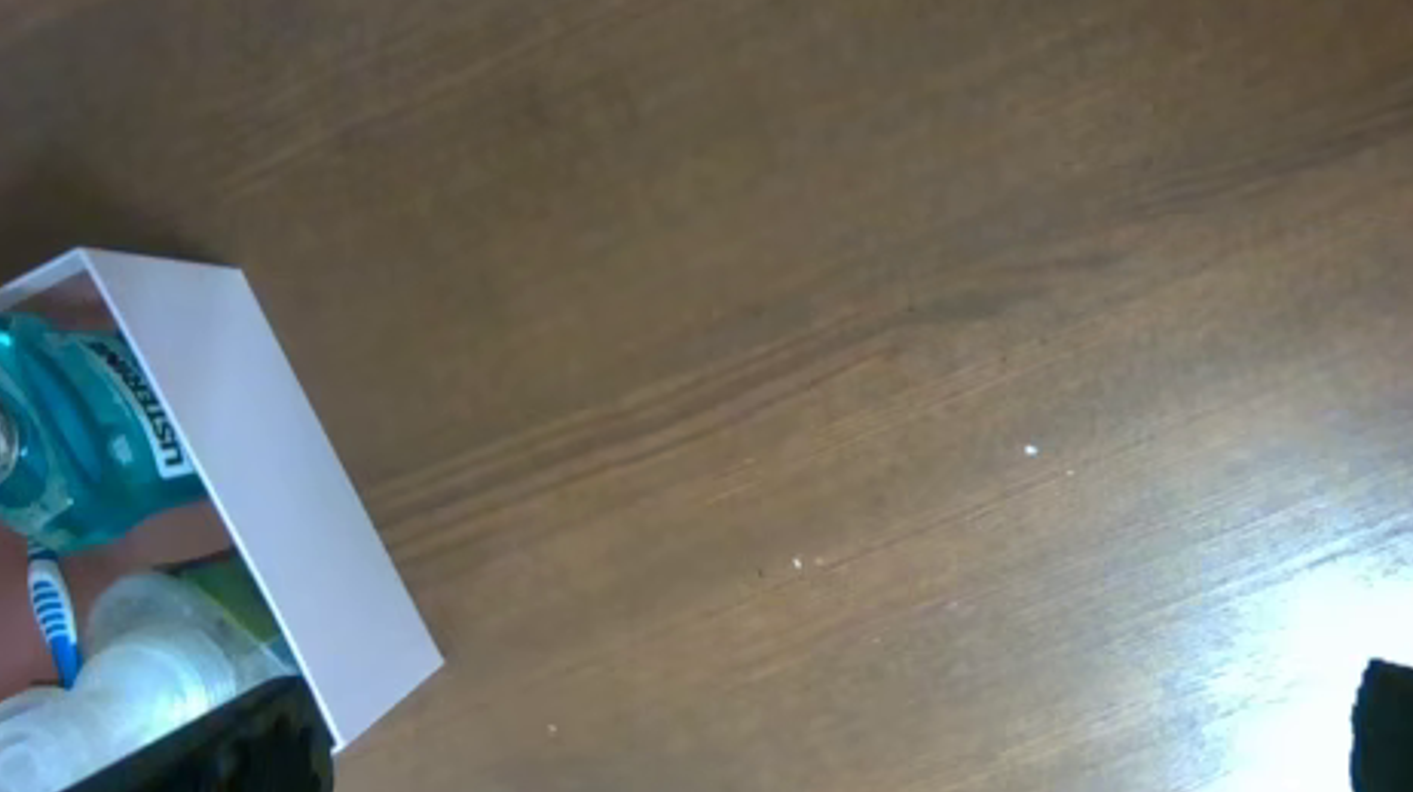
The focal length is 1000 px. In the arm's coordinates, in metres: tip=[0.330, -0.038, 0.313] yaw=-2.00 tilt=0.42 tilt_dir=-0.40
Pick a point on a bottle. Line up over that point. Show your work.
Bottle: pixel (32, 429)
Where the gripper would land: (813, 448)
Offset right in the image ≈ -0.226 m
Offset up in the image ≈ 0.014 m
Image right, in the arm's axes = (cos(yaw), sin(yaw)) = (cos(-2.00), sin(-2.00)) = (-0.416, -0.909)
Image up, in the arm's axes = (-sin(yaw), cos(yaw)) = (0.909, -0.416)
Move = offset right · image right + offset up · image up = -0.226 · (-0.416, -0.909) + 0.014 · (0.909, -0.416) = (0.107, 0.200) m
New position = tip + move = (0.330, -0.038) + (0.107, 0.200) = (0.437, 0.162) m
Length of the move = √(0.107² + 0.200²) = 0.227 m
Lined up to begin with (within 0.02 m)? 0.227 ≥ 0.02, so no
